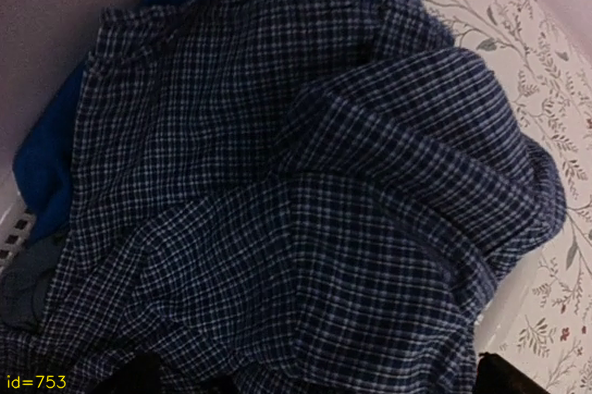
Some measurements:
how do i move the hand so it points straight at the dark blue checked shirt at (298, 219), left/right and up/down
Left: 8 mm, up: 8 mm
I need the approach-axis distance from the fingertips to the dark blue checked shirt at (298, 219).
About 77 mm
